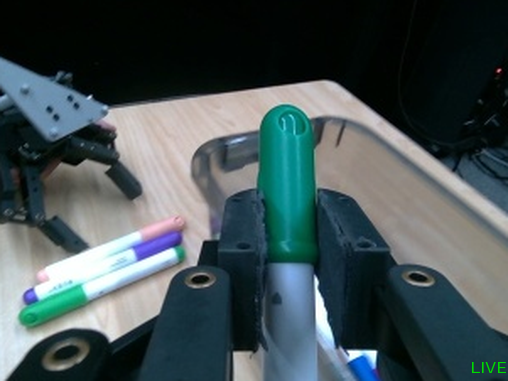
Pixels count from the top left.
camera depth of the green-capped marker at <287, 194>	4.4 in
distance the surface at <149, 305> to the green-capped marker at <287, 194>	9.3 in
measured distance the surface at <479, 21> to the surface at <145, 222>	59.9 in
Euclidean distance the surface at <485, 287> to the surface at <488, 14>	57.7 in
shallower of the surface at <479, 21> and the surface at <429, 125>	the surface at <479, 21>
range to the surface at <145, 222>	14.7 in
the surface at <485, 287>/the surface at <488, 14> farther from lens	the surface at <488, 14>
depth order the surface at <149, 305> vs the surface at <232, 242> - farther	the surface at <149, 305>
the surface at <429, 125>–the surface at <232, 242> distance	70.0 in
